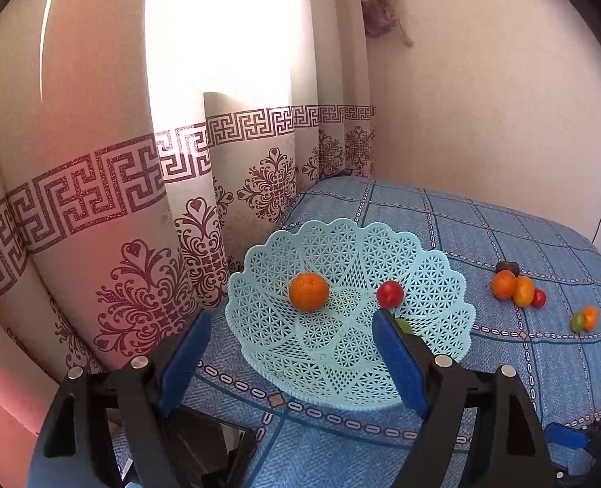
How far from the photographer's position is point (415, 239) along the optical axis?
0.253 metres

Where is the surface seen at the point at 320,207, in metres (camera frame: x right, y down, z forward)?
(0.034, -0.063, 0.424)

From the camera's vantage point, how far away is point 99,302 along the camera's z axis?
0.141 metres

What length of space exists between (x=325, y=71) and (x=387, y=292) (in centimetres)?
53.4

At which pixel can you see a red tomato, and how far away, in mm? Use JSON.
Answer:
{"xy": [390, 294], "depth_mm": 231}

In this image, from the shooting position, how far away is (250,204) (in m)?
0.426

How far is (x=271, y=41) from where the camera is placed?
0.318m

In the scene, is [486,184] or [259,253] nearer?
[259,253]

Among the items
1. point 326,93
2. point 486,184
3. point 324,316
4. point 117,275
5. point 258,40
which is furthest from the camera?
point 486,184

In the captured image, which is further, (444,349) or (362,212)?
(362,212)

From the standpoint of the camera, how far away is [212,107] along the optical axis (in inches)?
12.41

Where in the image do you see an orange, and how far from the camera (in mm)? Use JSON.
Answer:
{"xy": [309, 291], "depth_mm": 227}

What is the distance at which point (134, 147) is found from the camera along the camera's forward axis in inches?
4.86

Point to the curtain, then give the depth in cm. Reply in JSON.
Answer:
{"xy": [110, 224], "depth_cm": 13.2}

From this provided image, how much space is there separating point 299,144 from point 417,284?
1.256 feet

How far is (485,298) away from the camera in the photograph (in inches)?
9.50

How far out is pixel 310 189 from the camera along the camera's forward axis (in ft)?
1.619

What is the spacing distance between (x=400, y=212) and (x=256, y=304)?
30.8 cm

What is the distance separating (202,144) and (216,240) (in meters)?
0.100

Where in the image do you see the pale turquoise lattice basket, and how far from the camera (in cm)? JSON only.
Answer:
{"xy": [332, 369], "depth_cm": 18.7}

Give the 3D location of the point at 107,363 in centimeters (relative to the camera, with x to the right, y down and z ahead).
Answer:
(-17.2, 10.8, 15.4)

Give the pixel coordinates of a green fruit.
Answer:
[403, 325]
